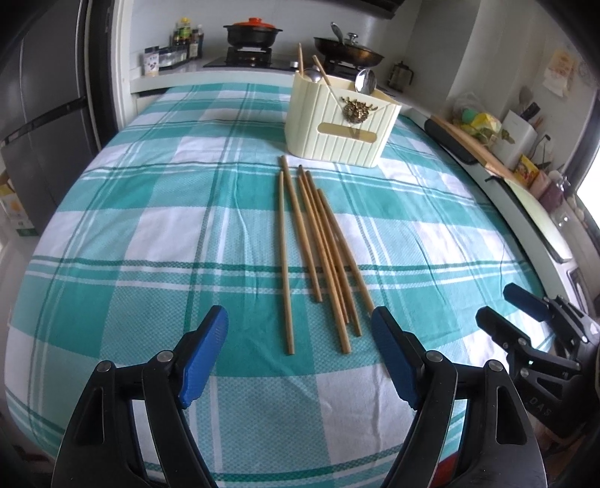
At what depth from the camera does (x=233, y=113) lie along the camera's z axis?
1.417 feet

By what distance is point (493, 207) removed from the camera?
432 mm

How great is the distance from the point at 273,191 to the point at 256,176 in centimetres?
3.7

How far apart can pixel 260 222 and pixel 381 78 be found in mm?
1365

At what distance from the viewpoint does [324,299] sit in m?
0.20

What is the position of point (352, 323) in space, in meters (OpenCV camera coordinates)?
(0.047, 0.064, 0.188)

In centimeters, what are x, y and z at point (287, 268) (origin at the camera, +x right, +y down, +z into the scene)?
(-1.0, 1.8, 20.9)

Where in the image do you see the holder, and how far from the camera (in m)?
[339,120], 0.296 m

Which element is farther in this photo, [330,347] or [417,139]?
[417,139]

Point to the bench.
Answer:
(150, 233)

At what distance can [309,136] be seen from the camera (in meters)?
0.31

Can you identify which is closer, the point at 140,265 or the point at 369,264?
the point at 140,265

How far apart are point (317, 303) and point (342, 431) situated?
11.0 cm

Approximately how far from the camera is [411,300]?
21.6 centimetres

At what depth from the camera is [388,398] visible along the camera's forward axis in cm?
14.8

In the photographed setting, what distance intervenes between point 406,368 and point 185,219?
235mm

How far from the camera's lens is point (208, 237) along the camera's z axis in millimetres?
217

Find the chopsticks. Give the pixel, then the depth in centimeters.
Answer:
(325, 258), 22.0 centimeters

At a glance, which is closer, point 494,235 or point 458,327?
point 458,327

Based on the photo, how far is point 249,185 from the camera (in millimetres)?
279
